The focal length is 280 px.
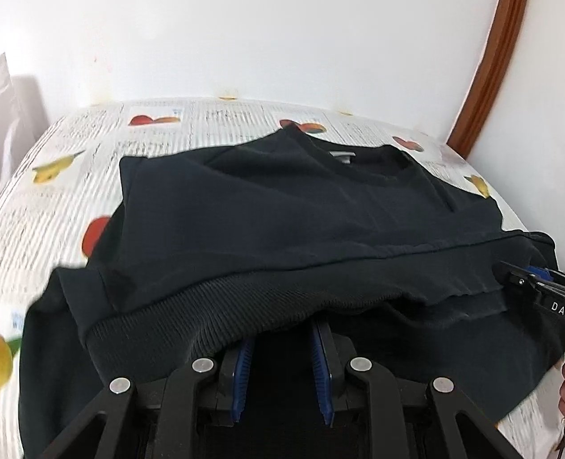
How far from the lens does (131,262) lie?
0.522 ft

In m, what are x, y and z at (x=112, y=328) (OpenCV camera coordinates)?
(-0.077, 0.044, 0.102)

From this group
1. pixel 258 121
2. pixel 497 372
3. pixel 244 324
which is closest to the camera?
pixel 244 324

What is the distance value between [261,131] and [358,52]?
11.12 inches

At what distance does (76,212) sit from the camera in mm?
216

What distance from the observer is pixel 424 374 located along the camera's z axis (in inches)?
6.09

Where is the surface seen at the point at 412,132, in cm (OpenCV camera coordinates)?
(30.3, -23.0, 56.9)

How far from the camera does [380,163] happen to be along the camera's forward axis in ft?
1.172

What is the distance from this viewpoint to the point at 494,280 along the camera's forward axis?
19.4 cm

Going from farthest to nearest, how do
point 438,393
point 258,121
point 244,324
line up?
1. point 258,121
2. point 244,324
3. point 438,393

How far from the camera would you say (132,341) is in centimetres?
10.2

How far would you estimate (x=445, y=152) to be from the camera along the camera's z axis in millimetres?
536

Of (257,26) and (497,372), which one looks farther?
(257,26)

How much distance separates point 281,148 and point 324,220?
120 mm

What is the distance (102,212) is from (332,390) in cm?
25.1

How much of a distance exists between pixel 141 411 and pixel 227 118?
1.384ft

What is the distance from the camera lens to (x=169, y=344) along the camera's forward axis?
0.341 feet

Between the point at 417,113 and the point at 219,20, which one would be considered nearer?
the point at 219,20

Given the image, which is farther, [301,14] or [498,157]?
[498,157]

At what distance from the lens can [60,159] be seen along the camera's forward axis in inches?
10.32

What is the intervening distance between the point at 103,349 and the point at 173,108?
41.2 cm

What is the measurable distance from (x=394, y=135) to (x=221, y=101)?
34.3 centimetres

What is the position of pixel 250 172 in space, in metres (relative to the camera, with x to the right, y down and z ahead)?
(-0.032, -0.056, 0.268)
